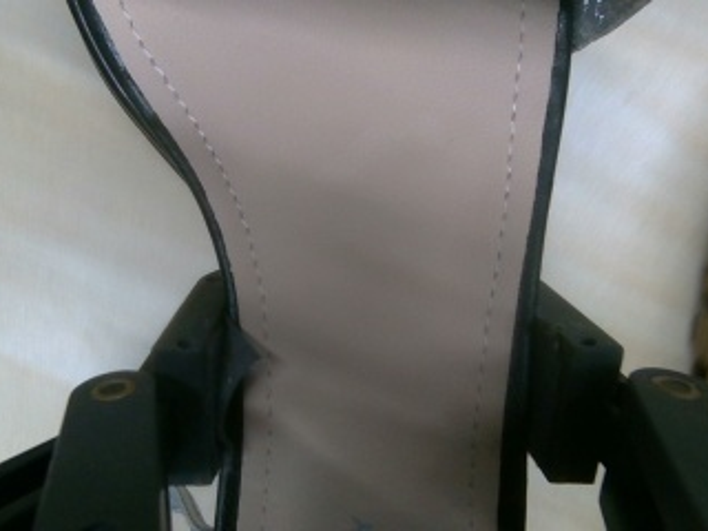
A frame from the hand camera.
distance point (21, 63) and the high-heeled sandal located at (372, 222)
In inches, please. Digits only. 4.2
I'd like to know which is nearer the camera: point (21, 63) or point (169, 122). point (169, 122)
Please identify which of point (505, 474) and point (627, 226) is nearest the camera. point (505, 474)
